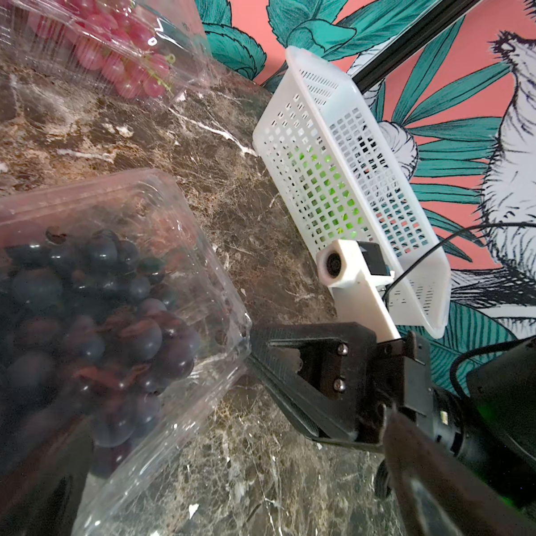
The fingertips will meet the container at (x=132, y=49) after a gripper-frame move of 0.08 m left, 0.12 m up and 0.21 m forward.
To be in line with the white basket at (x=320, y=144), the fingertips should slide 0.09 m right.
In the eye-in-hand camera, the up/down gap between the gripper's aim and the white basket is 0.05 m up.
